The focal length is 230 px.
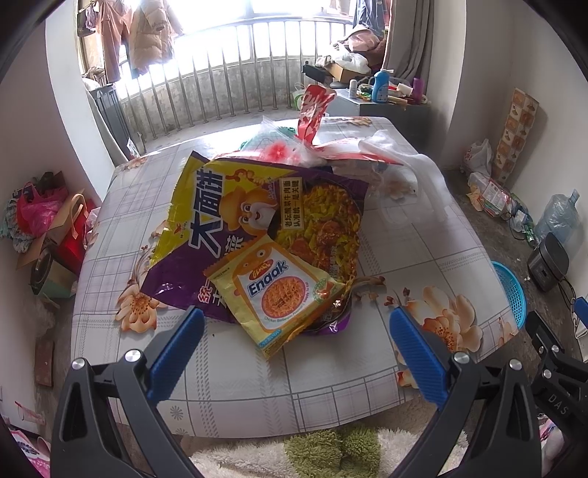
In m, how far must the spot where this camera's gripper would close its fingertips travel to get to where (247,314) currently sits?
0.093

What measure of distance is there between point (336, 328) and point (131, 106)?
2776 millimetres

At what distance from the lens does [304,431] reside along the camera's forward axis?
5.89 inches

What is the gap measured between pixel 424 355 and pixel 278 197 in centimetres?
21.0

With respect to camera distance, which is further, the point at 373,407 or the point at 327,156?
the point at 327,156

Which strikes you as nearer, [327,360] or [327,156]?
[327,360]

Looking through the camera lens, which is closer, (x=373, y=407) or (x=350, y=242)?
(x=373, y=407)

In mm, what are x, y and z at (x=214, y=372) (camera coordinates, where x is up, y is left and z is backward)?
(-119, 77, -183)

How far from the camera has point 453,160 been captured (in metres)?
1.198

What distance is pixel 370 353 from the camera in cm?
18.8

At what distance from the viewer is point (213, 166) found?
0.228 meters

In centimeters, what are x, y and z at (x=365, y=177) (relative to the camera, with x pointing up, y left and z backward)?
(9.0, -9.1, -27.2)

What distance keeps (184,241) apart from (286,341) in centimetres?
14.8

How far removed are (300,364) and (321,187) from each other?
18.6 cm

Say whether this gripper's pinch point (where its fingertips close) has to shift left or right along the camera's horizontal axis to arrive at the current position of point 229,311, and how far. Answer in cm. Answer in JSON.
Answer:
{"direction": "left", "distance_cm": 6.5}

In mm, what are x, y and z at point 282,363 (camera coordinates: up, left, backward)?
(-106, 11, -189)

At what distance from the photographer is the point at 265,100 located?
202.9 centimetres

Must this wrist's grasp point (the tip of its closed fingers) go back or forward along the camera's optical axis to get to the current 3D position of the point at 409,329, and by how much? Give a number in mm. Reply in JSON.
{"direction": "back", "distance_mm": 43}

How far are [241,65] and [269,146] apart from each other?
2263 mm

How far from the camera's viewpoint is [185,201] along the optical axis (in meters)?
0.230

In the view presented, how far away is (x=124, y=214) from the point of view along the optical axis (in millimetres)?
337

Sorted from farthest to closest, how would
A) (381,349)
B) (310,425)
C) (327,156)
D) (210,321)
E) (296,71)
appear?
1. (296,71)
2. (327,156)
3. (210,321)
4. (381,349)
5. (310,425)

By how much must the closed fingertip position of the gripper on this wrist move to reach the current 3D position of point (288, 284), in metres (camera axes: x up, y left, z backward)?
(0.000, 0.006, -0.083)

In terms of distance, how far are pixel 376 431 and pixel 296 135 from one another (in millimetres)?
341

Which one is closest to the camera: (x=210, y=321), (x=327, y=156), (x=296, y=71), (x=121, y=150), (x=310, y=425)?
(x=310, y=425)

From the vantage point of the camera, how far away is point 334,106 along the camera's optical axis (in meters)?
1.118

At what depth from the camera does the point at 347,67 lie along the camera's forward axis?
120.6cm
